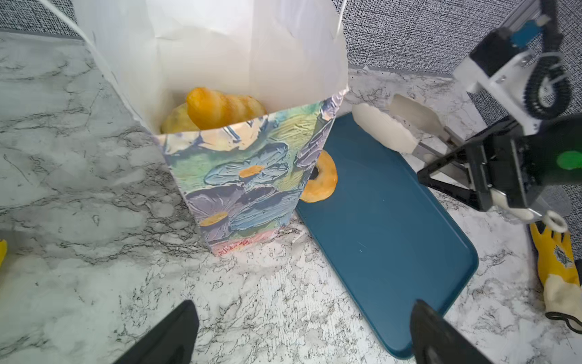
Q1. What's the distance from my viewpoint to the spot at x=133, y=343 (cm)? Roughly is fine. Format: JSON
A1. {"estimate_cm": 28}

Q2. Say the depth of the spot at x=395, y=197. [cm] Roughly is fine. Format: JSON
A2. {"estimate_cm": 44}

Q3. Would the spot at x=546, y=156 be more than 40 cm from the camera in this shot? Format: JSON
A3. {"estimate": false}

